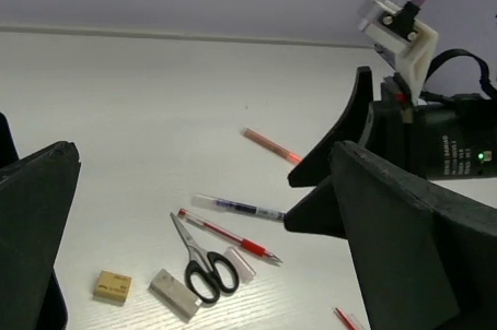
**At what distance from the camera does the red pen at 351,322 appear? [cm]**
47.7

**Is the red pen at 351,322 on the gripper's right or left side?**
right

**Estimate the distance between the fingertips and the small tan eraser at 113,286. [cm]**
33.3

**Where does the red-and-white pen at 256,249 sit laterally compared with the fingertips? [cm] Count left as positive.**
-5.0

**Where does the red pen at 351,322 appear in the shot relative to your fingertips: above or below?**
below

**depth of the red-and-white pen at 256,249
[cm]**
50.8

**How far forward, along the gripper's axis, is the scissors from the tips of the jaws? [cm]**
8.0

